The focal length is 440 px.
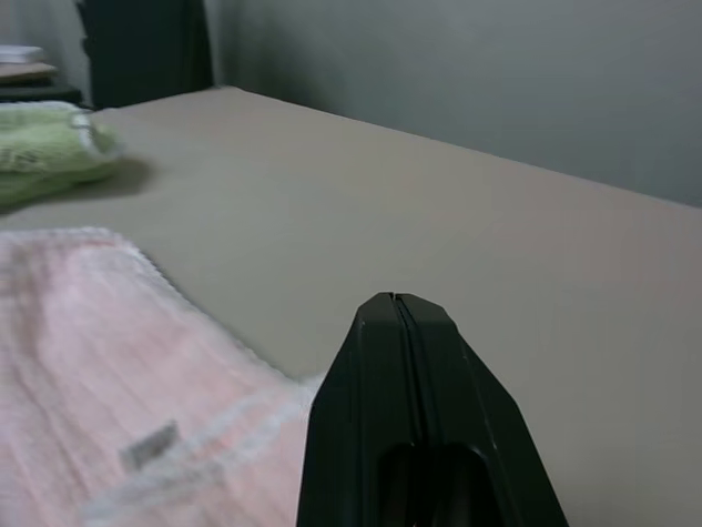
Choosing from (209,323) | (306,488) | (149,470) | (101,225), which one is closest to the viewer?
(306,488)

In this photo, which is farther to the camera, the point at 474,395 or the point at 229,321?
the point at 229,321

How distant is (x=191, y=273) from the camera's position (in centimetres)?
28.4

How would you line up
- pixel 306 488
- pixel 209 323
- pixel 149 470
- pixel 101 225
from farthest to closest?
pixel 101 225
pixel 209 323
pixel 149 470
pixel 306 488

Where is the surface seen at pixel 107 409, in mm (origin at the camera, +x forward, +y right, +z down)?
(183, -104, 62)

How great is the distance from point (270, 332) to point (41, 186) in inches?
10.51

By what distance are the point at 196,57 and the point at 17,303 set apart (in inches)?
27.42

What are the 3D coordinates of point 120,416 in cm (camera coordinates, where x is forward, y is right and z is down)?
(18.1, -9.7, 6.4)

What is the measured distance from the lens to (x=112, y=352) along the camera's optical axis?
21.7 centimetres

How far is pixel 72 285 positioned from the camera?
260 millimetres

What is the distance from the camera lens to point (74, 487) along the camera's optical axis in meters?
0.153

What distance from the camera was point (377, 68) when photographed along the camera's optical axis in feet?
2.697

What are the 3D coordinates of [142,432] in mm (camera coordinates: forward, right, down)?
(174, -84, 68)

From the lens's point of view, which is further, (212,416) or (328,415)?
(212,416)

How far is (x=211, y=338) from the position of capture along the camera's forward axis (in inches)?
9.13

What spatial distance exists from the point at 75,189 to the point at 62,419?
0.276 meters

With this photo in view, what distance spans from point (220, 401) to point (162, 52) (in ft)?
2.636

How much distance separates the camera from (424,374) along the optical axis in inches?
2.59

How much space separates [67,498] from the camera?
0.491 feet

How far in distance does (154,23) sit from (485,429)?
3.085 ft

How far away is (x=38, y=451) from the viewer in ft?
0.541

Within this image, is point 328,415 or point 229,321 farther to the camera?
point 229,321
